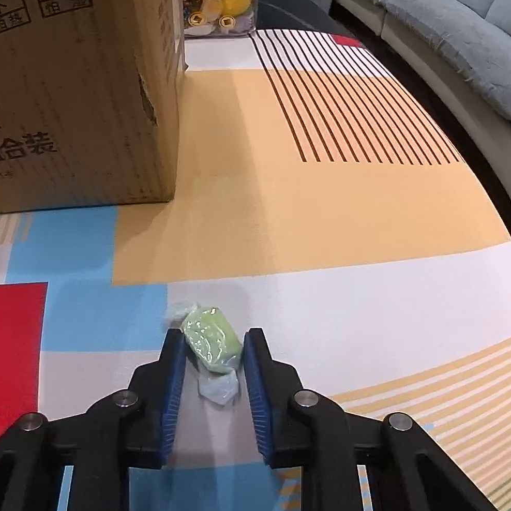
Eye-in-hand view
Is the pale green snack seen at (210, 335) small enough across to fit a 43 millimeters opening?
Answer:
Yes
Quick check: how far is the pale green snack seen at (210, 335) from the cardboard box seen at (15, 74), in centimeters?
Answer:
Around 12.6 centimeters
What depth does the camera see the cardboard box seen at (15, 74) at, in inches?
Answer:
Around 3.4 inches
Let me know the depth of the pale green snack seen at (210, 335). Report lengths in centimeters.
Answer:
Around 12.1 centimeters
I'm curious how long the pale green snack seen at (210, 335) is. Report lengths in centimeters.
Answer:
Around 3.0 centimeters
